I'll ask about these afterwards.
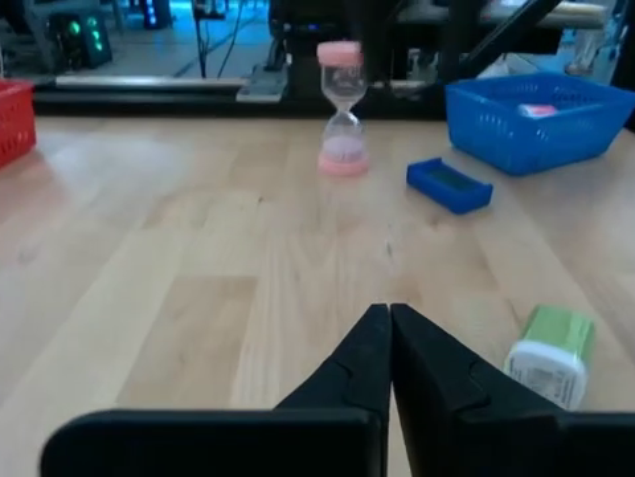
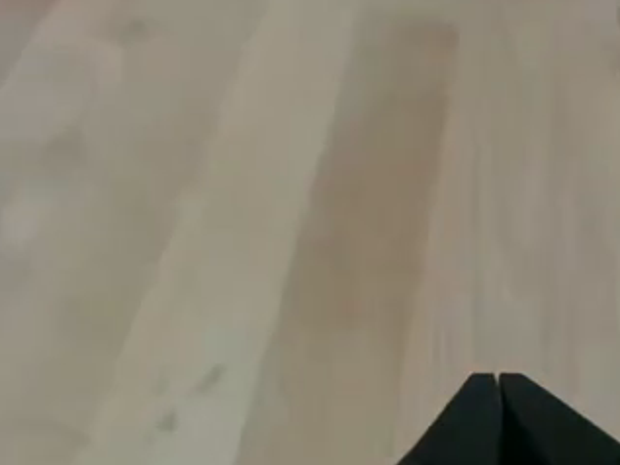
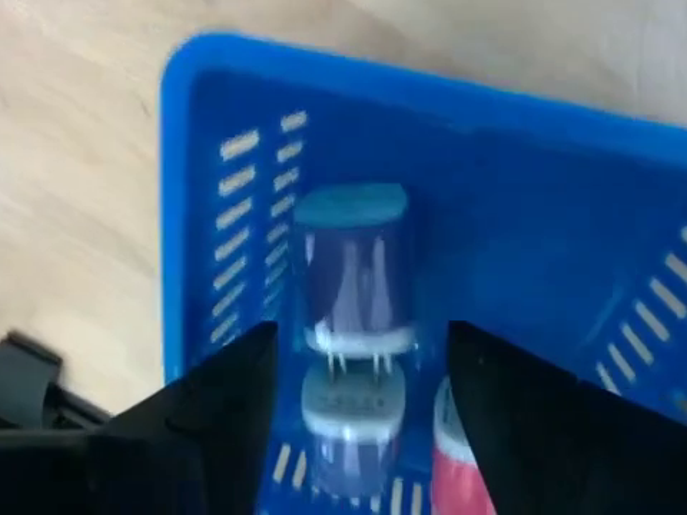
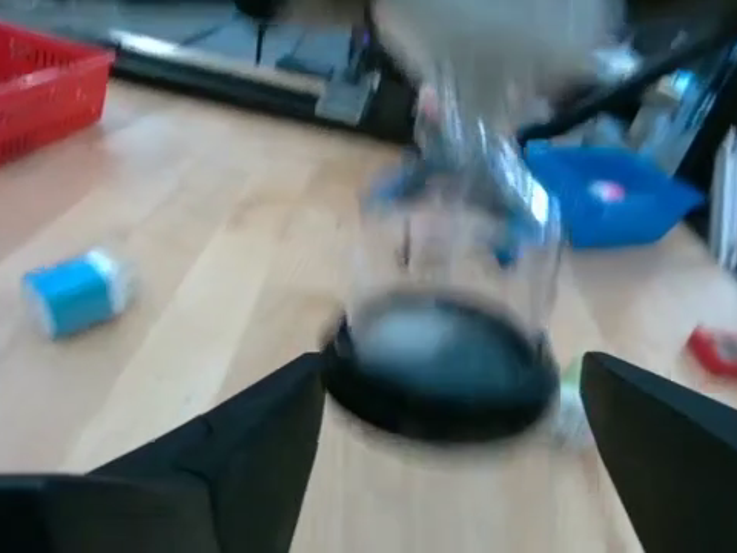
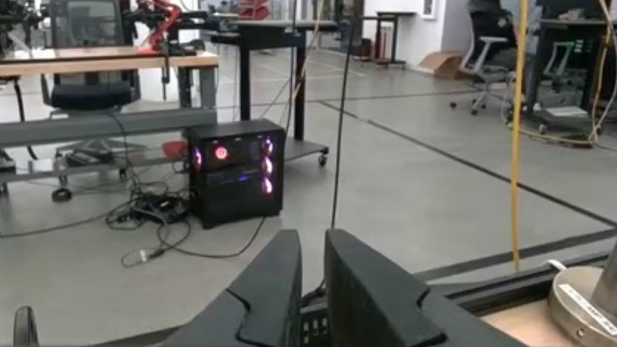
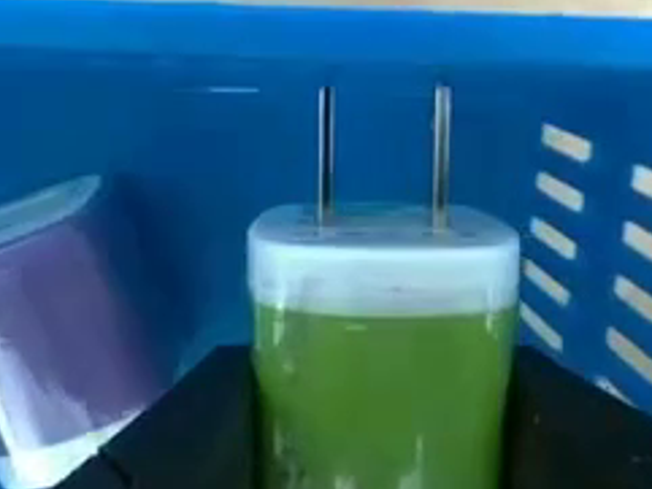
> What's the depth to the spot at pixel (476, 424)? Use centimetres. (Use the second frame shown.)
7.8
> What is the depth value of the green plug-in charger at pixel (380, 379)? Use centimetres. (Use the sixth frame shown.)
8.8
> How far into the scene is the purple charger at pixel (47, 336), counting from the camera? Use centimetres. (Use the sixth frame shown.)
10.6
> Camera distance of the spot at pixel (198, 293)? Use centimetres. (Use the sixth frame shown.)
14.8
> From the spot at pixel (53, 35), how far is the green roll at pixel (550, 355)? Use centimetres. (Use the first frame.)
440.0
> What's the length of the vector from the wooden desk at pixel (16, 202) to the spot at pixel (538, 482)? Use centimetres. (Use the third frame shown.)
17.3
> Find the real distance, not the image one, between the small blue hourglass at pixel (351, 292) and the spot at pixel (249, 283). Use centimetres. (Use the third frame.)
2.8
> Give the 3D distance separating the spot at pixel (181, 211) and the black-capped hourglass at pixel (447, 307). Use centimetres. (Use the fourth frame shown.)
32.8
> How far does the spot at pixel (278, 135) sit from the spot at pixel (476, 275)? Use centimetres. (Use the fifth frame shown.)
113.1
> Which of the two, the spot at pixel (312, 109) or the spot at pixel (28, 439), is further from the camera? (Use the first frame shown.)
spot at pixel (312, 109)
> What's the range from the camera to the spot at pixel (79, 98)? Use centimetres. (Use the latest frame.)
13.5
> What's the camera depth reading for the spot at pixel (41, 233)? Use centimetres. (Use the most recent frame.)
10.7
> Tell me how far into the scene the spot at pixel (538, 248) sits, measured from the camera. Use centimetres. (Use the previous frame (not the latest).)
238.3
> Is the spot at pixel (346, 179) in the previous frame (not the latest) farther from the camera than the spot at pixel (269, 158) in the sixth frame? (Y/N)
Y
